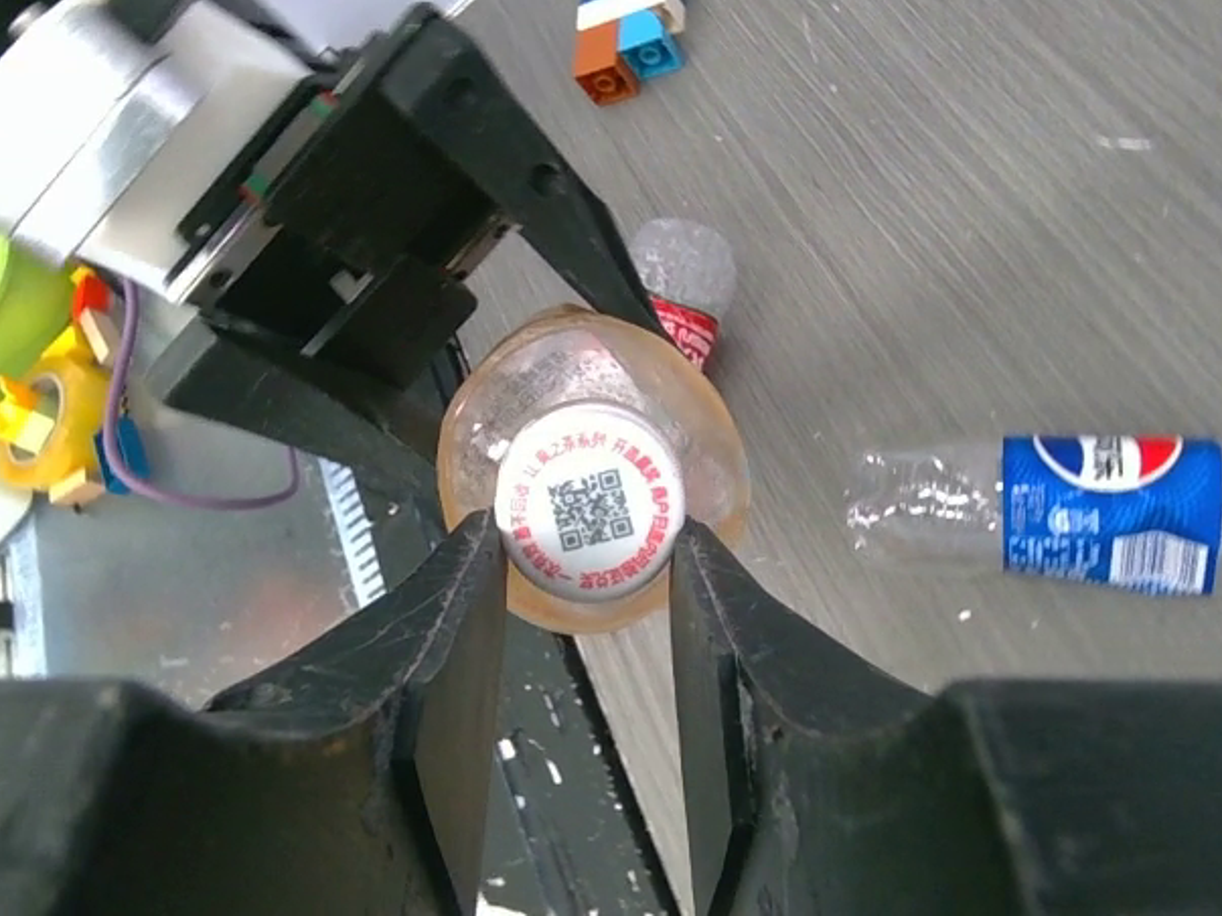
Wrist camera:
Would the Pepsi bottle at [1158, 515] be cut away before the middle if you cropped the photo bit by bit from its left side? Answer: no
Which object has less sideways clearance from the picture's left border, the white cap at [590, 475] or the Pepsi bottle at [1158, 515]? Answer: the white cap
